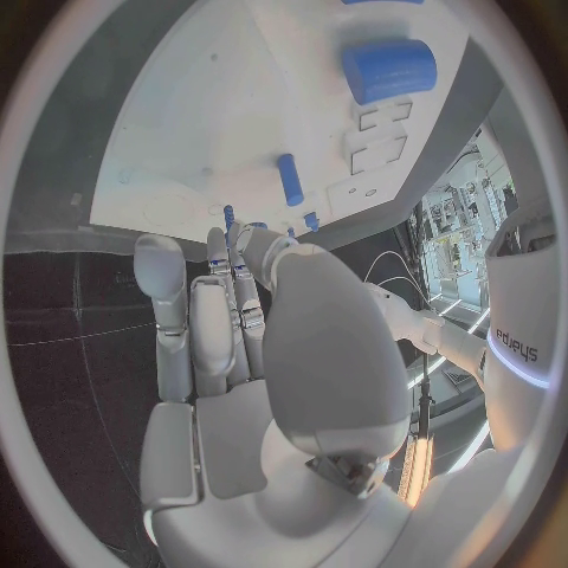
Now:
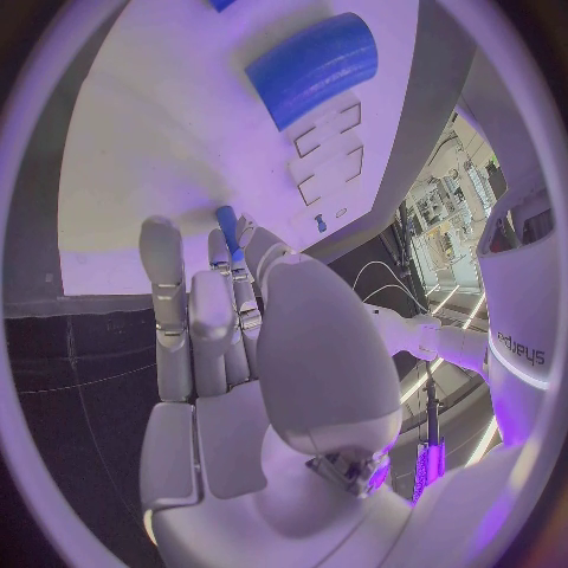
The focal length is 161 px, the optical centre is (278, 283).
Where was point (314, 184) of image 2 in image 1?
[363, 156]
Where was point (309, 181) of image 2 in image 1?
[361, 153]
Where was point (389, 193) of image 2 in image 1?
[413, 187]
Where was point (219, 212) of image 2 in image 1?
[282, 159]
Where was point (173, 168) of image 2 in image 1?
[257, 103]
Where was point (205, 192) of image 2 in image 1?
[273, 136]
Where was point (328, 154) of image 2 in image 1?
[380, 135]
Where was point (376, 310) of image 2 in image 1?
[388, 295]
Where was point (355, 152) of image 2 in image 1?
[400, 139]
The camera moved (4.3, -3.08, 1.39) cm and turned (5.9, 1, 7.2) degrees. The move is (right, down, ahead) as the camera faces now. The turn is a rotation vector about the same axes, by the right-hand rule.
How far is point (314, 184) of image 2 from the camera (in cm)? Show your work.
In image 1: (363, 156)
Lens distortion: too large to triangulate
Depth ~ 13.9 cm
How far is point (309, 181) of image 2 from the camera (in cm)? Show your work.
In image 1: (361, 153)
Lens distortion: too large to triangulate
Depth ~ 13.4 cm
